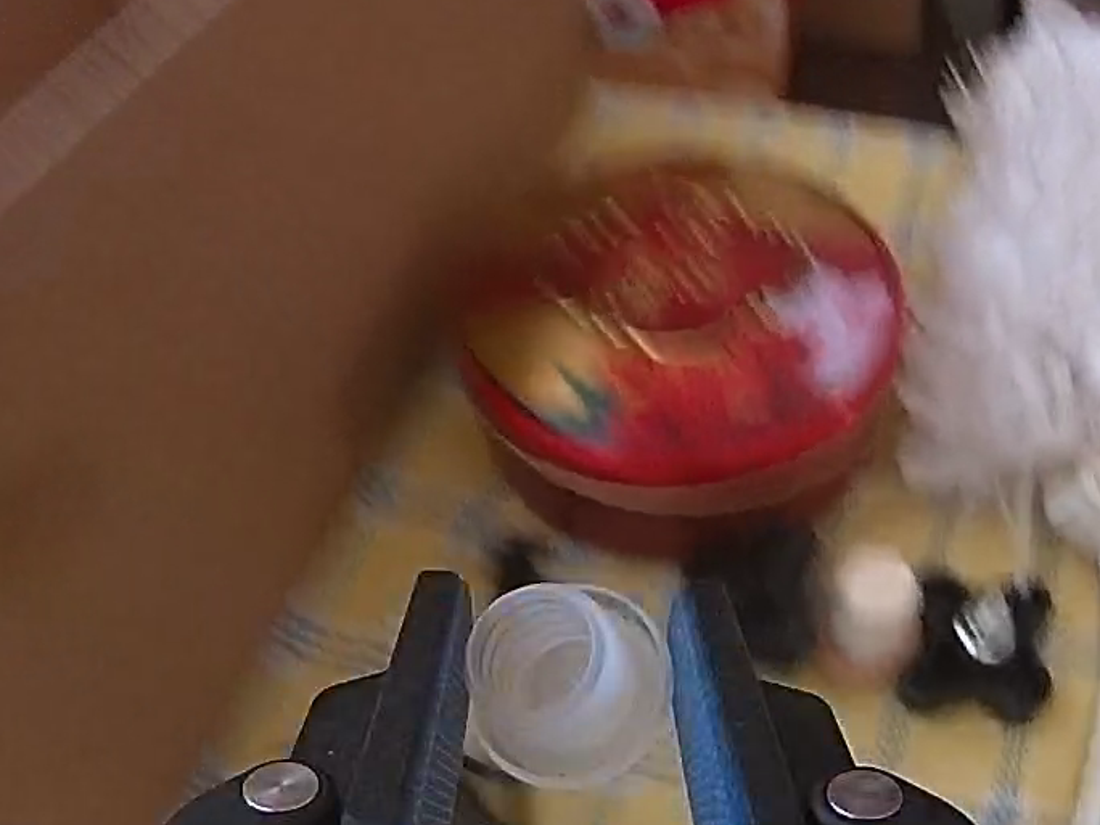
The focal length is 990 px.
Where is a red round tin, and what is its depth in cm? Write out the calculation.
Position in the image: (682, 338)
Opposite edges: (550, 233), (844, 483)
Size in the image = sqrt((844 - 550)**2 + (483 - 233)**2) = 386 px
Actual size ~ 9.7 cm
Depth = focal length * actual size / size in the image = 990 * 9.7 / 386 = 24.9 cm
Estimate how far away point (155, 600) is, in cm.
18.6
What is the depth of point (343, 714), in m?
0.092
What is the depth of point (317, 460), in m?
0.239
